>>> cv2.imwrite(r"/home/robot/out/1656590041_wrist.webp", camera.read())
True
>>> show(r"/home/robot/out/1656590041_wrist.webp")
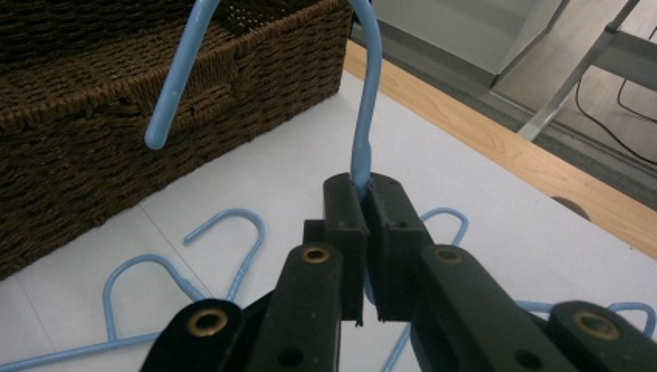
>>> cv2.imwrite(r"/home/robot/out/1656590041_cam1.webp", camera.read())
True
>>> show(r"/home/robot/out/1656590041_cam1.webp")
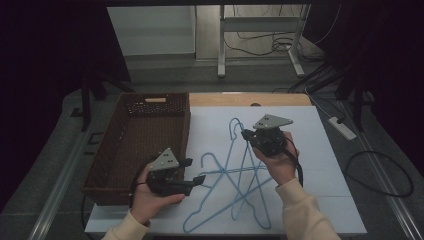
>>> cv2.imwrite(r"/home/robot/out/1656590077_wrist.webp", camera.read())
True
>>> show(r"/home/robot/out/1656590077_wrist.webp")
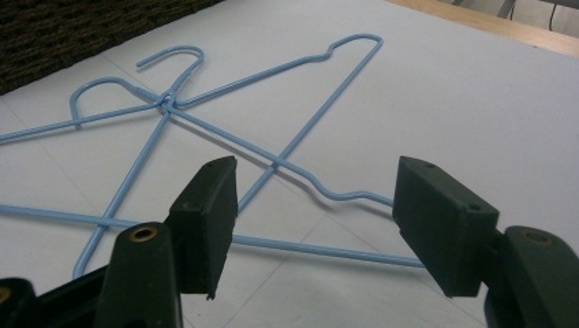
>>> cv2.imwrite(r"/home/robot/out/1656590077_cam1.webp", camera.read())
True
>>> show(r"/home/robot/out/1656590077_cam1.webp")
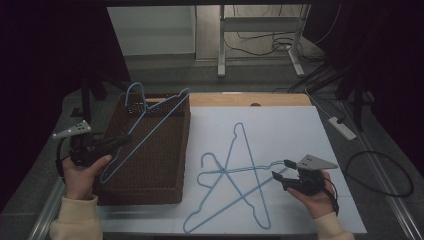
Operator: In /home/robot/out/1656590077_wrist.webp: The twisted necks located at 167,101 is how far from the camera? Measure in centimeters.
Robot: Close to 24.9 cm.
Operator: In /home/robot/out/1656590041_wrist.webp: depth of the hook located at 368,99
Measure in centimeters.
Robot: About 12.9 cm.
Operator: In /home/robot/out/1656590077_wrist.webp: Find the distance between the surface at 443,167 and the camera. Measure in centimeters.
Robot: Close to 20.5 cm.
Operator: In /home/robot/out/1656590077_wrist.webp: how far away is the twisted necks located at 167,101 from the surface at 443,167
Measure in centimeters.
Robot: About 22.1 cm, straight-line.
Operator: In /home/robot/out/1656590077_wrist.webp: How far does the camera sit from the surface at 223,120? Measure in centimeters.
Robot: The camera is 23.7 cm from the surface at 223,120.
